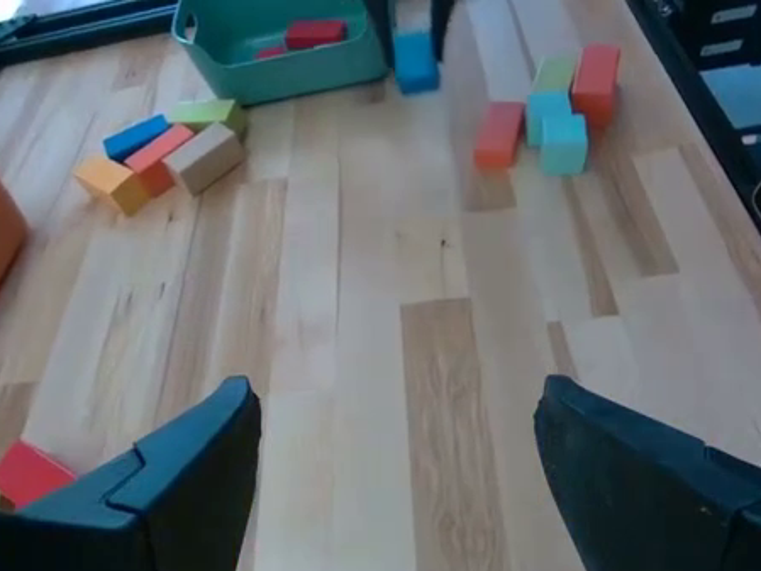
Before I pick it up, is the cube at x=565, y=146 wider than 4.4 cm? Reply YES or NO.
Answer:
NO
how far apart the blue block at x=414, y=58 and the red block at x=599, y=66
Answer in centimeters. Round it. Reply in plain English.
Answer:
A string stretched from the blue block at x=414, y=58 to the red block at x=599, y=66 would measure 15 cm.
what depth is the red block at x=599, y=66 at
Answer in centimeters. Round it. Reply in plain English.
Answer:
As far as I can tell, the red block at x=599, y=66 is 43 cm from the camera.
